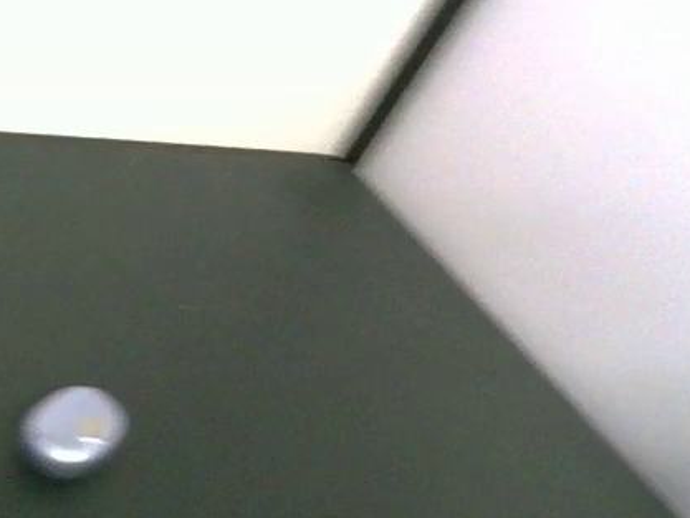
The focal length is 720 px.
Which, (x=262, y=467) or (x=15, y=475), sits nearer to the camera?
(x=15, y=475)

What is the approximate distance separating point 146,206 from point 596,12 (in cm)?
51.8

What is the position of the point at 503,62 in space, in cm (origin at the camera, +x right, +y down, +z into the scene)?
(17.7, -22.5, 89.3)

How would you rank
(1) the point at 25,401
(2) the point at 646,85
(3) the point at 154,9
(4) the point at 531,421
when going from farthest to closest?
(2) the point at 646,85 > (4) the point at 531,421 > (3) the point at 154,9 > (1) the point at 25,401

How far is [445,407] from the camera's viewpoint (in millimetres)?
652

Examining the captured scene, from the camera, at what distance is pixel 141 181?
664mm

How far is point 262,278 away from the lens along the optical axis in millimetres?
647

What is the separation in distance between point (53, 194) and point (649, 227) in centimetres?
59.1

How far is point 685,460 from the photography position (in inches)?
30.62

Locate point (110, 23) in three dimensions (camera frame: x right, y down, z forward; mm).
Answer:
(-211, -211, 635)

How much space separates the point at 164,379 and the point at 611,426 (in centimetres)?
54.0

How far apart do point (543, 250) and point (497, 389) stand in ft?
0.69

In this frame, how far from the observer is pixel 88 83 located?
664mm

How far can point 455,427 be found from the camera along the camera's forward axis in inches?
25.09

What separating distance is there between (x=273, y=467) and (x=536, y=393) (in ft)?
1.21

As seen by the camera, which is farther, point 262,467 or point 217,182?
point 217,182

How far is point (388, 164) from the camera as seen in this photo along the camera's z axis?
100.3 centimetres

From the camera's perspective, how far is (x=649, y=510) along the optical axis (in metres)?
0.71

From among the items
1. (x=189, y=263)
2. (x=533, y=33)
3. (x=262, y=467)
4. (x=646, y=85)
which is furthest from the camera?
(x=533, y=33)

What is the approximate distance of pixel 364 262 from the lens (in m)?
0.78

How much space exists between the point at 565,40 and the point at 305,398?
0.52m

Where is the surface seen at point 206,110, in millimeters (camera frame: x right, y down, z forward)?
(-154, -163, 789)

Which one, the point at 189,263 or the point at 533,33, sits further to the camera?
the point at 533,33
